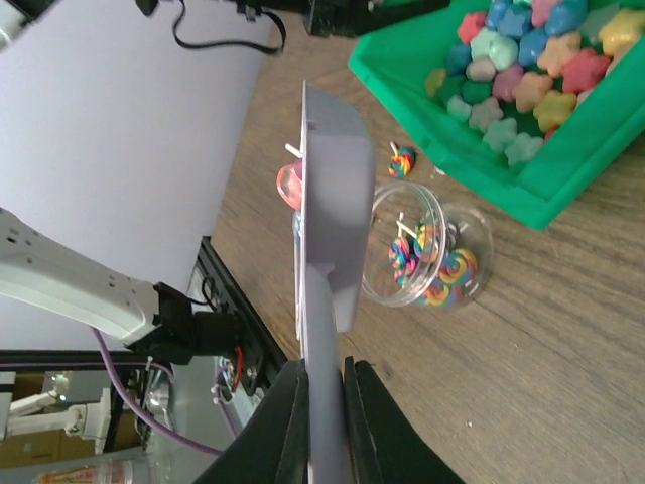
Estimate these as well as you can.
Question: What's the distance from my viewpoint to pixel (x=414, y=153), in centimeters? Tell me briefly.
Answer: Around 33.7 cm.

Question: What is the distance between the camera and pixel (x=427, y=202), in centimeters? Tell me briefly.
Answer: About 30.5 cm.

Question: If you measured from the camera, would pixel (x=593, y=148) or pixel (x=408, y=362) be closer? Answer in a sentence.
Answer: The nearer one is pixel (x=593, y=148).

Question: is pixel (x=551, y=353) more distant from the lens than pixel (x=609, y=467)
Answer: yes

Question: I want to know how far pixel (x=152, y=52) is from the camera. In centimeters, please. Answer in a sentence.
Answer: I'd say 66.4 cm.

Question: Estimate, in the real 3D scene, the distance from pixel (x=408, y=362) to pixel (x=551, y=353). In centimeters, please. Answer in a sentence.
Answer: I get 11.1 cm.

